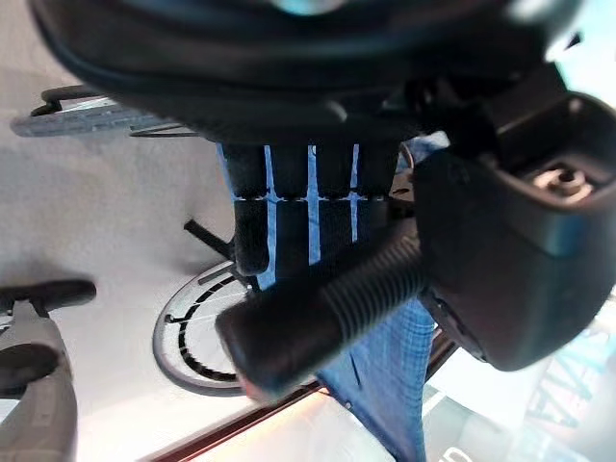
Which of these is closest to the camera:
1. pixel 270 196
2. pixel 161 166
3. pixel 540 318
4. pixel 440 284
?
pixel 540 318

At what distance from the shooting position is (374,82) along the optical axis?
0.187ft

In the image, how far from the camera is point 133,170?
68.6cm

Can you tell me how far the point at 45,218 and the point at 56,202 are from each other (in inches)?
1.56

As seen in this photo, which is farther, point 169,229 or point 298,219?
point 169,229

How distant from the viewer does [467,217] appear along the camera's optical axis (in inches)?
2.74

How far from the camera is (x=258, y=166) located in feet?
0.361

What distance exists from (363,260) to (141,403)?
108.8cm

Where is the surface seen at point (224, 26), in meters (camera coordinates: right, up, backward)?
(-0.015, 0.034, -0.047)

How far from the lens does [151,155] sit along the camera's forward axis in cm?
70.2

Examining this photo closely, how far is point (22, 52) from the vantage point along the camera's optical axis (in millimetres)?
494

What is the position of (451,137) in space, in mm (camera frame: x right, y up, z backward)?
(28, 22, -64)

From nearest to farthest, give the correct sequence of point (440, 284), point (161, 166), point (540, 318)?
point (540, 318) < point (440, 284) < point (161, 166)

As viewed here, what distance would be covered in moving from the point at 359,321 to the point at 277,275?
0.138 ft

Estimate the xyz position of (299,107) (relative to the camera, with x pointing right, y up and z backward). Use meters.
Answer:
(-0.005, 0.028, -0.062)

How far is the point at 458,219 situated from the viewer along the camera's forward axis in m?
0.072

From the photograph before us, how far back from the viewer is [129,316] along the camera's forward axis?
78.2cm

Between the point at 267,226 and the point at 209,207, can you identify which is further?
the point at 209,207

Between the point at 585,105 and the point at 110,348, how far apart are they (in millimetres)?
994

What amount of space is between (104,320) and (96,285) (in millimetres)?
100

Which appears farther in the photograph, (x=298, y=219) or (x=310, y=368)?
(x=298, y=219)

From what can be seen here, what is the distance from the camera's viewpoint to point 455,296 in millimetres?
85
